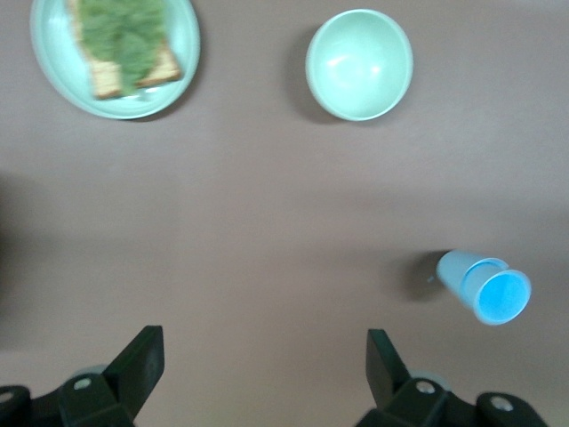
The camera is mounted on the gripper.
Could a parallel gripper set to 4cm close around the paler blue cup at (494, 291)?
no
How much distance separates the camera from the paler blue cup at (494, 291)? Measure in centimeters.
48.2cm or so.
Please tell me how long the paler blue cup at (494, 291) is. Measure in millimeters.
About 123mm.
